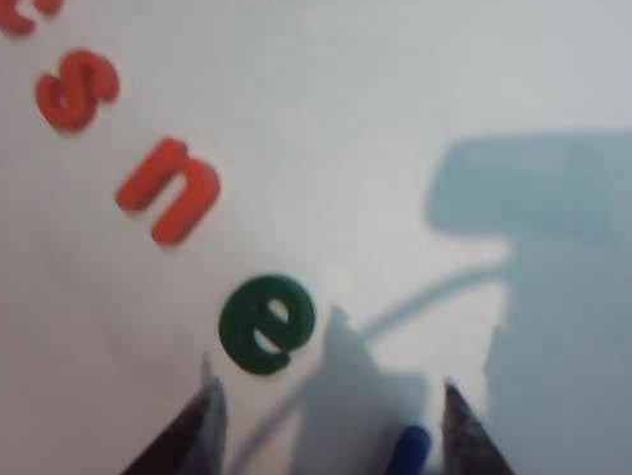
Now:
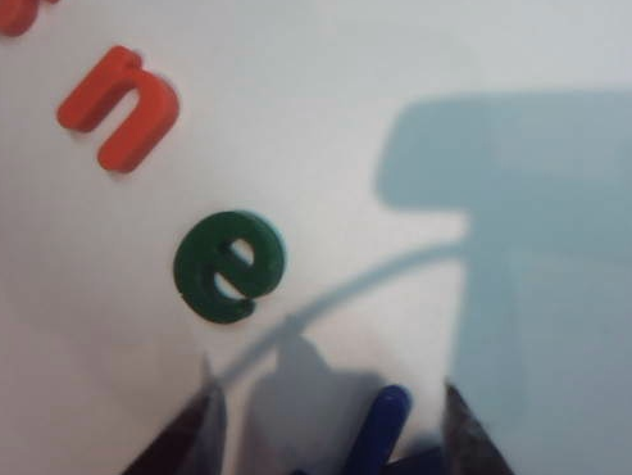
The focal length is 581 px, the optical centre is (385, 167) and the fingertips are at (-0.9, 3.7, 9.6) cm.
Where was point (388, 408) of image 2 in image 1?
[410, 448]
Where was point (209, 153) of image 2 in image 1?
[247, 224]
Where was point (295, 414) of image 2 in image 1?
[328, 454]
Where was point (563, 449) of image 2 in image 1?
out of view
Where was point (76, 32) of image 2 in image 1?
[130, 126]
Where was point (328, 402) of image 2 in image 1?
[356, 444]
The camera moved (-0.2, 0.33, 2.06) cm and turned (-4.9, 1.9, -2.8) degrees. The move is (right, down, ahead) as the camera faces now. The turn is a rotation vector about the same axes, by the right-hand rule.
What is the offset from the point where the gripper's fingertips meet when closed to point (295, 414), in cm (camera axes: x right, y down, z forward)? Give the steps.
Same point in image 1: (328, 454)
Lens distortion: small
Without the rotation = (328, 454) rotated by (4.9, -1.9, 2.8) degrees = (299, 392)
Shift in y = 392 - 414 = -22 px
Pixels from centre = 392 - 167 = 225 px
Depth = (focal length · move down - pixels from centre · move ahead) / shift = (581 · 0.33 - 225 · 2.06) / (-22) = (191.73 - 463.5) / (-22) = -271.77 / (-22) = 12.4 cm
Right of the camera = (x - centre x) · depth / focal length = (295 - 385) · 12.4 / 581 = -1.9 cm
Down from the camera = (y - centre y) · depth / focal length = (414 - 167) · 12.4 / 581 = 5.3 cm
Offset = (right, down, depth) - fingertips = (-1.9, 5.3, 12.4) - (-0.9, 3.7, 9.6) = (-1.0, 1.6, 2.8) cm
Is that point where the fingertips would close? no
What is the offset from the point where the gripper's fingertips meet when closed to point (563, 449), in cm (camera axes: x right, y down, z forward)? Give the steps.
Same point in image 1: out of view, so can't triangulate
Estimated depth ≈ 11.6 cm
Right of the camera = (x - centre x) · depth / focal length = (563 - 385) · 11.6 / 581 = 3.6 cm
Down from the camera = (y - centre y) · depth / focal length = (449 - 167) · 11.6 / 581 = 5.6 cm
Offset = (right, down, depth) - fingertips = (3.6, 5.6, 11.6) - (-0.9, 3.7, 9.6) = (4.5, 1.9, 2.0) cm
Is that point where the fingertips would close? no
